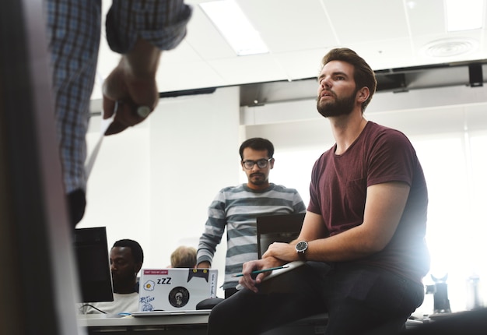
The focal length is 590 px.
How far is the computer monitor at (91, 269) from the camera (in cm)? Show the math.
Edges: (88, 228), (97, 302)
Actual size ≈ 27.8 cm
Size in the image = √((97 - 88)² + (302 - 228)²) = 75 px
Depth = focal length · actual size / size in the image = 590 · 27.8 / 75 = 218.7 cm
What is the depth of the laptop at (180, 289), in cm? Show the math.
Edges: (139, 291), (216, 291)
Actual size ≈ 29.5 cm
Size in the image = 216 - 139 = 77 px
Depth = focal length · actual size / size in the image = 590 · 29.5 / 77 = 226.0 cm
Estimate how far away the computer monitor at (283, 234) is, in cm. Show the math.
Edges: (256, 222), (303, 222)
Actual size ≈ 17.0 cm
Size in the image = 303 - 256 = 47 px
Depth = focal length · actual size / size in the image = 590 · 17.0 / 47 = 213.4 cm
